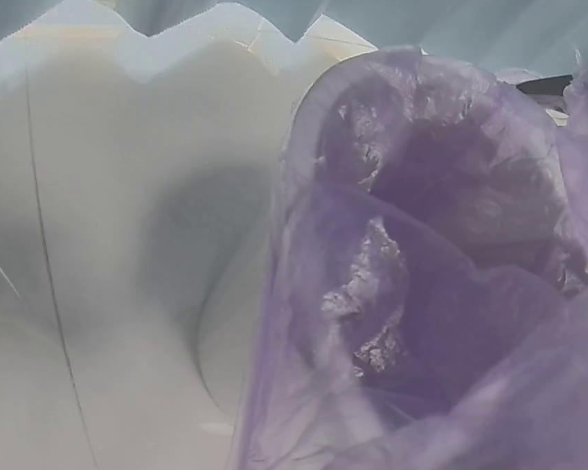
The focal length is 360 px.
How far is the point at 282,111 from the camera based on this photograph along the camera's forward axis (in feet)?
1.58

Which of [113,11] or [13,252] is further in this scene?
[113,11]

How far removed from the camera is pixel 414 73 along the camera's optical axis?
5.99 inches

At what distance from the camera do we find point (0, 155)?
0.29 m

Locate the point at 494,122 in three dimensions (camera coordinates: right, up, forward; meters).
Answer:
(0.102, 0.059, 0.175)

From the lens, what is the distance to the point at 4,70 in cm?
32.6

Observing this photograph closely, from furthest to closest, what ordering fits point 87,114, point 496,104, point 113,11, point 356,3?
1. point 356,3
2. point 113,11
3. point 87,114
4. point 496,104

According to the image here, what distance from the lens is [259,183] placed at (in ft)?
1.35

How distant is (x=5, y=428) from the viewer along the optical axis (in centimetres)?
18.9

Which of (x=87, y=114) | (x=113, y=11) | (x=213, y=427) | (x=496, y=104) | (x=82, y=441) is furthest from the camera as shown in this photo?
(x=113, y=11)

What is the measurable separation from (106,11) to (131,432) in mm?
516

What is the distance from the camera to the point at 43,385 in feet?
0.72

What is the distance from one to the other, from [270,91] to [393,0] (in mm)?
262

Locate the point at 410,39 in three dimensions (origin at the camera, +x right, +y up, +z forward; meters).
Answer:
(0.203, 0.334, 0.586)

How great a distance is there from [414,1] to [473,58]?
0.716 feet

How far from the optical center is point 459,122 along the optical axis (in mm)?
174

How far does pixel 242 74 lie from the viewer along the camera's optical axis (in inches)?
18.96

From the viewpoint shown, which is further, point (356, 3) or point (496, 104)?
point (356, 3)

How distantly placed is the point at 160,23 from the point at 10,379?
1.376ft

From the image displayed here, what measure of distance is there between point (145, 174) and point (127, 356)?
186mm

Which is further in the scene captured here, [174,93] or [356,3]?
[356,3]

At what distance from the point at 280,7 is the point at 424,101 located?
16.21 inches

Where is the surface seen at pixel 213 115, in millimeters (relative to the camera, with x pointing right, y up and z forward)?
(-92, 146, 425)
